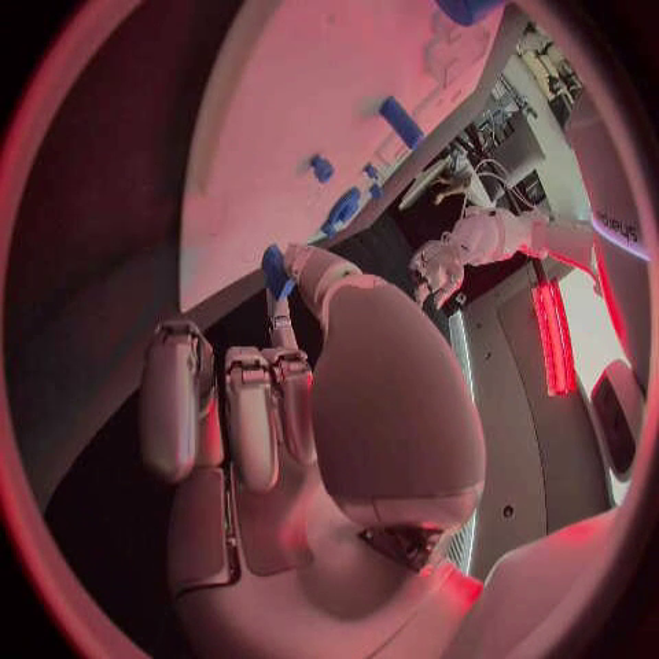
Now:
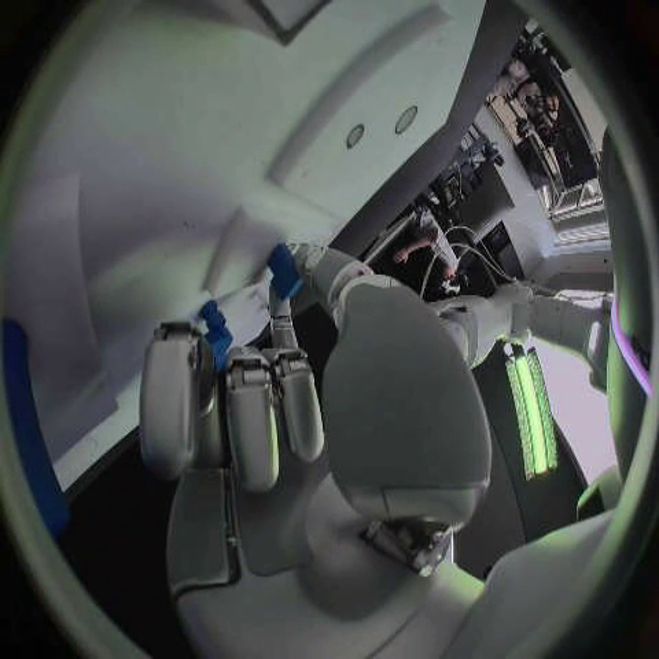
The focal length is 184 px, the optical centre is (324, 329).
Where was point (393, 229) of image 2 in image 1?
[429, 172]
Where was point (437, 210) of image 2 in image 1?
[471, 153]
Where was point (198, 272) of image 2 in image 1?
[381, 141]
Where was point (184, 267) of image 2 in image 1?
[382, 135]
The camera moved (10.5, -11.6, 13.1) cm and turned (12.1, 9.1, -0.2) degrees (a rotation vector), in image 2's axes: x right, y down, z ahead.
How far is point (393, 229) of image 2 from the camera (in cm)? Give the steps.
Same point in image 1: (429, 172)
Lens distortion: too large to triangulate
Depth by eye ≈ 132.1 cm
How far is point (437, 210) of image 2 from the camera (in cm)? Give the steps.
Same point in image 1: (471, 153)
Lens distortion: too large to triangulate
Depth by eye ≈ 57.6 cm
